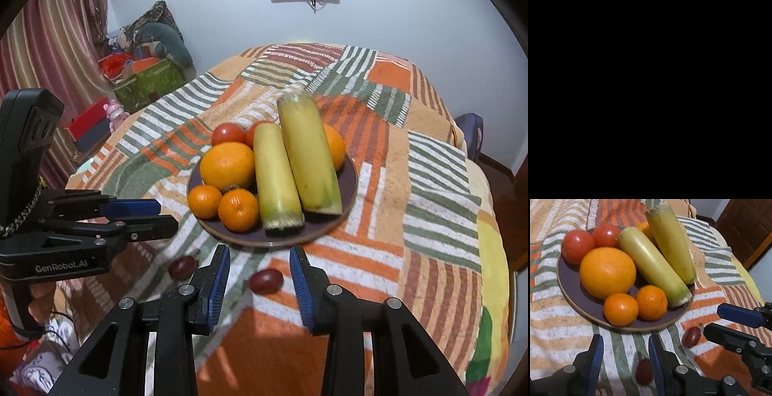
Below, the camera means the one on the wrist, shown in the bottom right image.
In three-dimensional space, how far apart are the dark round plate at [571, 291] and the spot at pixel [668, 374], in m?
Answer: 0.135 metres.
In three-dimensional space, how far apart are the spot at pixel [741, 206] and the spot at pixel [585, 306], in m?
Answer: 2.191 metres.
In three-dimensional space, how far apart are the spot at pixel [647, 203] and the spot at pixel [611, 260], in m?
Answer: 0.312 metres.
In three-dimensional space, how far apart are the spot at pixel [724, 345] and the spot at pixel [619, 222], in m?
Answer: 0.274 metres.
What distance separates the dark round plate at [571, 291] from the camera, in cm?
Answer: 15.9 centimetres.
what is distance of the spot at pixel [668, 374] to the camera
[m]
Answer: 0.076 metres.
